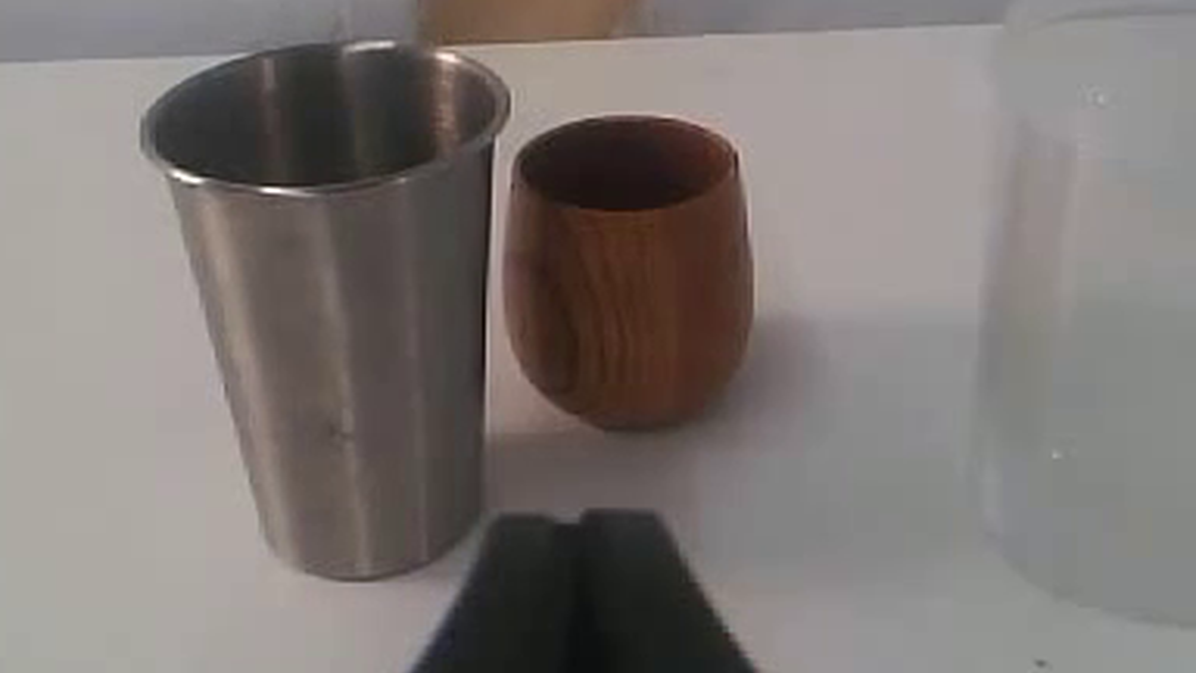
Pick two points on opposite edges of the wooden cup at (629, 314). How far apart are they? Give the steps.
Real size ≈ 9.4 cm
Endpoints: (629, 116), (629, 428)
Size in pixels = 428 − 116 = 312 px
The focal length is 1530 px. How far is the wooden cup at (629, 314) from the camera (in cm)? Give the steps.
Distance = focal length × real size / size in pixels = 1530 × 9.4 / 312 = 46.1 cm
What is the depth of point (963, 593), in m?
0.397
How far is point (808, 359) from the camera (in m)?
0.495
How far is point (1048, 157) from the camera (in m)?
0.343
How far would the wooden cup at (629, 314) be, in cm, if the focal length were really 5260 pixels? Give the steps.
Distance = focal length × real size / size in pixels = 5260 × 9.4 / 312 = 158.5 cm
